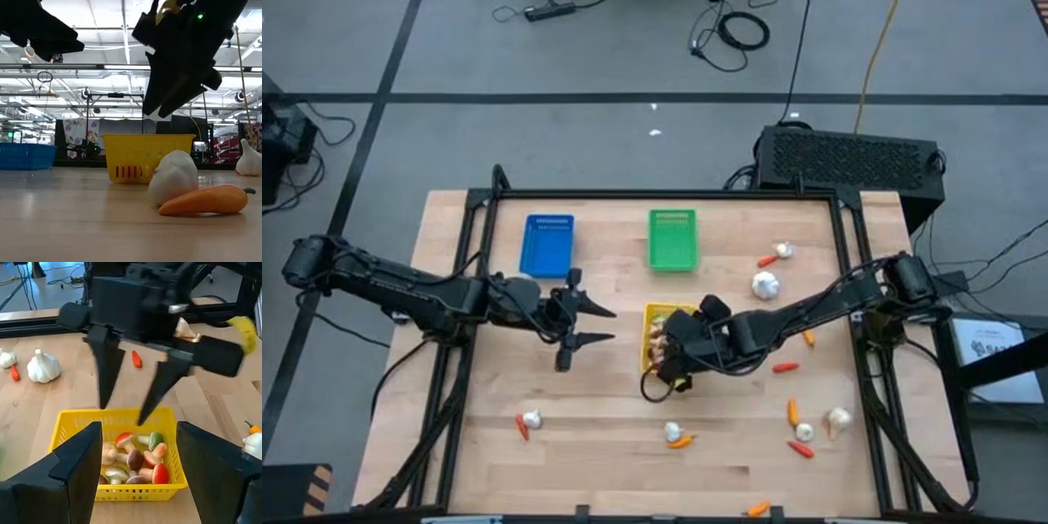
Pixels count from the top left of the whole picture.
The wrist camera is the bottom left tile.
**what depth is the yellow basket at (74, 423) at
Give it in millimetres.**
roughly 321 mm

**The surface at (33, 443) is it farther from camera than the surface at (59, 333)? Return a boolean.**
false

**distance from camera to the surface at (185, 379)? Give it in millimetres.**
roughly 451 mm

**Give the depth of the surface at (219, 499) relative to the camera. Give it in millimetres.**
roughly 72 mm

**Judge whether the surface at (205, 336) lies more than 300 mm away from the camera. Return a boolean.**
false

**In this picture, how far from the camera is the surface at (12, 293)? Give it in millimetres.**
roughly 3496 mm

